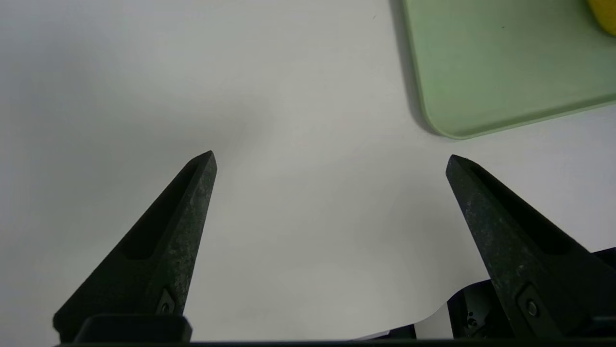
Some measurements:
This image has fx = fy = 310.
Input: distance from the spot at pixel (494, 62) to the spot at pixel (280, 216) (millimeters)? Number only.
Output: 233
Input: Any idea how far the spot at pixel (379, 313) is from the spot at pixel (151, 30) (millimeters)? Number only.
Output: 318
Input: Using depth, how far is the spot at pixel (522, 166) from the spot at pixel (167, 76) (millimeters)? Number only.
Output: 326
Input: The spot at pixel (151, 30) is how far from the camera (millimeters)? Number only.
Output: 252
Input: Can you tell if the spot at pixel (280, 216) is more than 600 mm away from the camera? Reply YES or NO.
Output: NO
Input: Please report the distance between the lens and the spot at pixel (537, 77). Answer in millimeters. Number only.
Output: 275
